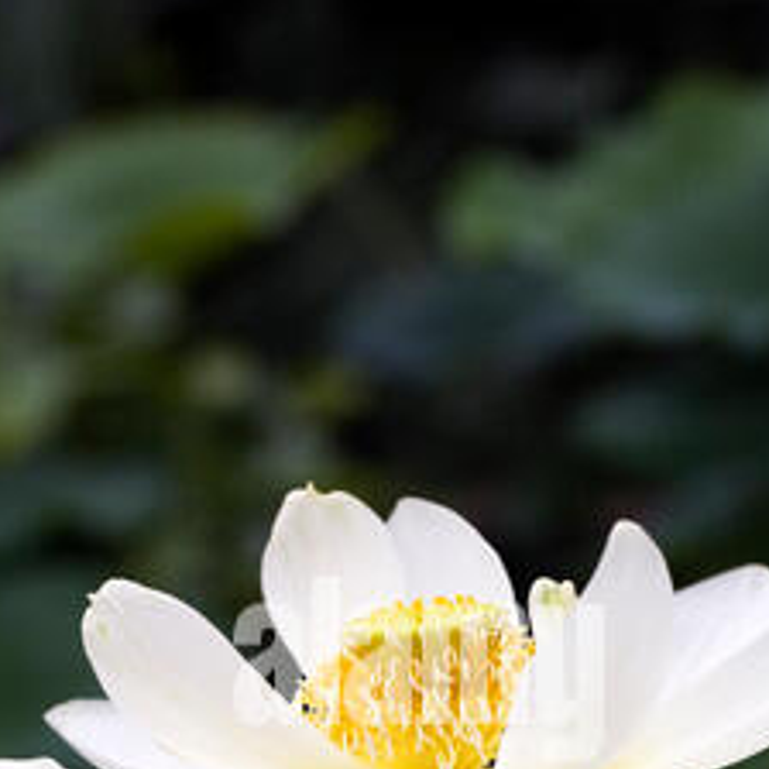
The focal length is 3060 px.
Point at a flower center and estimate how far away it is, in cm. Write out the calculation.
Pixel: (420, 688)
Edge pixels: (307, 715), (530, 653)
Size in pixels = √((530 - 307)² + (715 - 653)²) = 231 px
Physical size ≈ 6.0 cm
Distance from the camera = focal length · physical size / size in pixels = 3060 · 6.0 / 231 = 79.5 cm
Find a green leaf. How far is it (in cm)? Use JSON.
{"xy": [705, 214], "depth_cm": 238.4}
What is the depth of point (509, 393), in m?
2.910
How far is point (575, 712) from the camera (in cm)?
71.6
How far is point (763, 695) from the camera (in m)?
0.736
